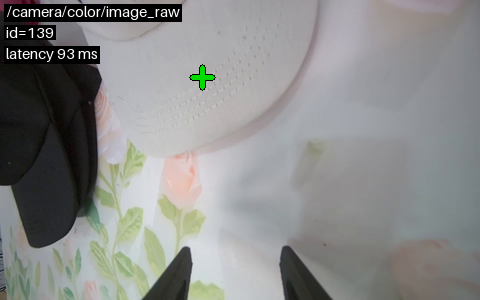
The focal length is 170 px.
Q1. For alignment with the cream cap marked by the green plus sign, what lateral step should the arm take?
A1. left by 0.9in

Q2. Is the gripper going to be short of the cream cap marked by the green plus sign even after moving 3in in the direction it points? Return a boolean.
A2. false

